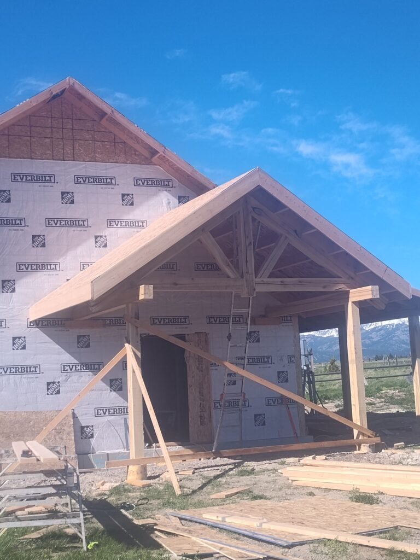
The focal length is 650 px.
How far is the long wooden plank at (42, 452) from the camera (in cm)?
661.3
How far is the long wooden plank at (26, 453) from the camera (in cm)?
696.9
